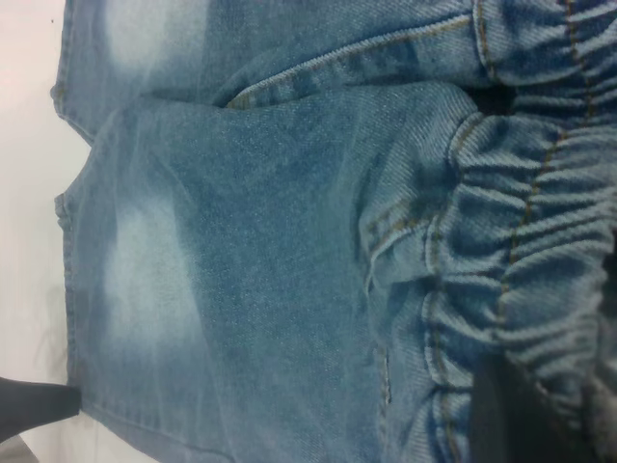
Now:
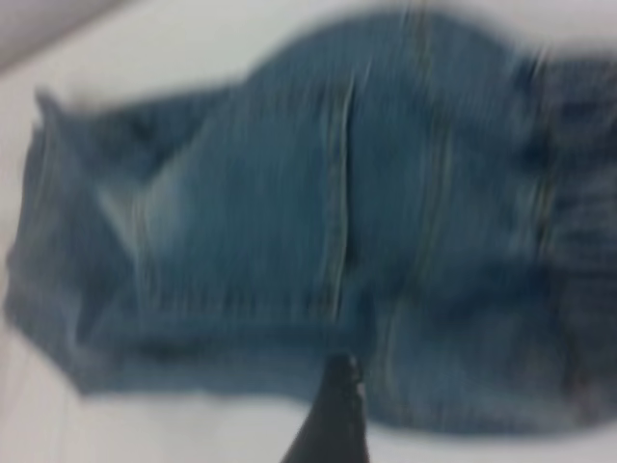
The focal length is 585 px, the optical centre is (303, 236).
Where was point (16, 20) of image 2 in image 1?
out of view
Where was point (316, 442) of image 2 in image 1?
on the gripper
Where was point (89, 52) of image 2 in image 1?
out of view
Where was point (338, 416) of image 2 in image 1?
on the gripper
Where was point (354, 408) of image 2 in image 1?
on the gripper
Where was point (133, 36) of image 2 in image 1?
out of view
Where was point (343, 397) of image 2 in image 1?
on the gripper
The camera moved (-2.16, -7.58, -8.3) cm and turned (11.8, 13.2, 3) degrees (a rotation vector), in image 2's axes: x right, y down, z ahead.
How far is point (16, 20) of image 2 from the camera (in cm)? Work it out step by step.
Match in image 1: out of view, so can't triangulate
Depth: about 57.1 cm
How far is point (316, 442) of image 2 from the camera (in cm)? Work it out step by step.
Match in image 1: it moves with the camera, so can't triangulate
Depth: about 9.1 cm
